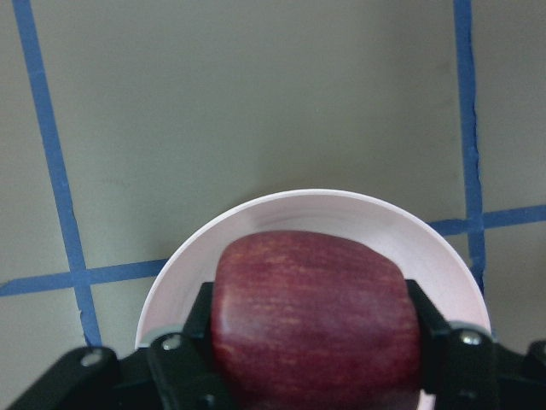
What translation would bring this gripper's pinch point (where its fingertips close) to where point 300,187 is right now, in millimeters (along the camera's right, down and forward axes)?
(1, -48, 77)

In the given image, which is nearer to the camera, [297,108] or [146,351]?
[146,351]

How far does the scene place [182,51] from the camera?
224 mm

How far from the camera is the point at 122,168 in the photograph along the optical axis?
0.23 m

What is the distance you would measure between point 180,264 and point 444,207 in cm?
15.6

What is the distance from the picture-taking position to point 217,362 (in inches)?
4.55

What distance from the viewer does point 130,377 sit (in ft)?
0.33

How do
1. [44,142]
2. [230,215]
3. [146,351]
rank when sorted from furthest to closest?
1. [44,142]
2. [230,215]
3. [146,351]

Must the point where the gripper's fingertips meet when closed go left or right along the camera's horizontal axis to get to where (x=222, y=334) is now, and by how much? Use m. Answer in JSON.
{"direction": "left", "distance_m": 0.028}

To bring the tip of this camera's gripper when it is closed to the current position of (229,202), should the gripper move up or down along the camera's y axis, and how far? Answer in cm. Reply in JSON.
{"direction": "up", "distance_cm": 3.9}

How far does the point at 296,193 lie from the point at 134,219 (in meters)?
0.10

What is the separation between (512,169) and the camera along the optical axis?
23.5cm

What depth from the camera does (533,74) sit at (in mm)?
227

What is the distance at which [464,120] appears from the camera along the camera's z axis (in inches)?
9.07

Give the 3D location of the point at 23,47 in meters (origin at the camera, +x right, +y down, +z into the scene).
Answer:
(-0.144, -0.088, 0.223)

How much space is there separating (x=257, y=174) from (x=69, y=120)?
11.2cm

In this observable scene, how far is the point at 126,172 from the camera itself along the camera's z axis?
0.23m

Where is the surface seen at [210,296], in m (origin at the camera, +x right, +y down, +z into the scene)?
(-0.024, 0.032, 0.136)

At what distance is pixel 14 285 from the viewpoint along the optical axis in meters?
0.24

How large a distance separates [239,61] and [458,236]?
0.540 ft

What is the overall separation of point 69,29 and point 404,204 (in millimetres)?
215

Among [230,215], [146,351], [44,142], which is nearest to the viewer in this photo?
[146,351]

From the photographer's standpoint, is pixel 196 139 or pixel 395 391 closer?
pixel 395 391

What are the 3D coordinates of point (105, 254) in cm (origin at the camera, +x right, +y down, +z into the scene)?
(-10.5, 3.1, 24.1)

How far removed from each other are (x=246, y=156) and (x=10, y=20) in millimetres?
150

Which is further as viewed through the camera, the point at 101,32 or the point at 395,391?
the point at 101,32

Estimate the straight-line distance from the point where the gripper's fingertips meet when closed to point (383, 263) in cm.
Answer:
3.6
